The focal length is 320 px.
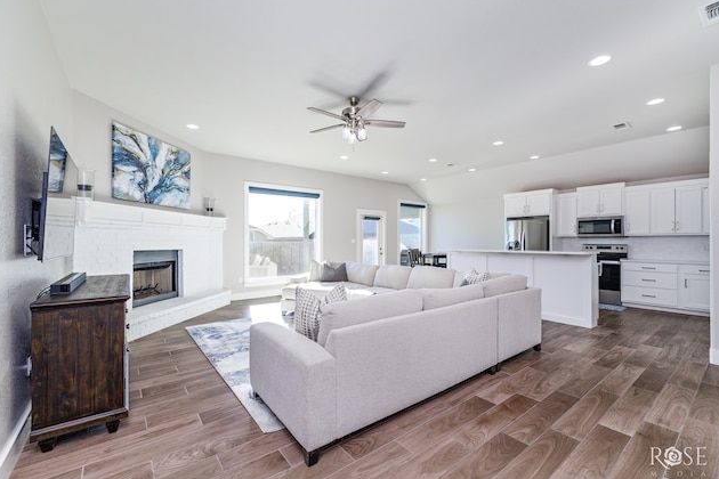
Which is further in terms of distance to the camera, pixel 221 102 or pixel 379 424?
pixel 221 102

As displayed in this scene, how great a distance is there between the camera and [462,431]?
76.5 inches

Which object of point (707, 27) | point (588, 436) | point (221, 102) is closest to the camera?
point (588, 436)

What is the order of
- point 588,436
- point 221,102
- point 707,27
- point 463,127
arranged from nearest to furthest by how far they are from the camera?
point 588,436 < point 707,27 < point 221,102 < point 463,127

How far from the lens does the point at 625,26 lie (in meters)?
2.30

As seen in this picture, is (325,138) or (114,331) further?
(325,138)

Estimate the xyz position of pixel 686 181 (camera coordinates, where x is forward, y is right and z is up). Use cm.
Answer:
(510, 531, 94)

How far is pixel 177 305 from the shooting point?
4391mm

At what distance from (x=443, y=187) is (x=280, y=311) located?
5.52 metres

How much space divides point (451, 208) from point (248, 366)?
755 cm

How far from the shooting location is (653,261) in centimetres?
528

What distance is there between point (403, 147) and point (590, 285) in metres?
3.37

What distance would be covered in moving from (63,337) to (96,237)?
2243 millimetres

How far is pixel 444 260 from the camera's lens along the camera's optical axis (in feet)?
26.7

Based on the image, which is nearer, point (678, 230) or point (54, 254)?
point (54, 254)

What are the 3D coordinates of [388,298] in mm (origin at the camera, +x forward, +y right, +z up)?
(2188, 202, -408)

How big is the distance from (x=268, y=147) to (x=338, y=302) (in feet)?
13.6

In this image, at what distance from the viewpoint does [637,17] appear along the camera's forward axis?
2.21 metres

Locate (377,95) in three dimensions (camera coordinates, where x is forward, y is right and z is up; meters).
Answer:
(3.38, 0.19, 1.55)

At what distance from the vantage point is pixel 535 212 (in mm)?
6788

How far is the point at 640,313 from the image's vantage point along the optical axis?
5.02 m

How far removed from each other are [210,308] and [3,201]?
3.68 meters

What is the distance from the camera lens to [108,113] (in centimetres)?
377
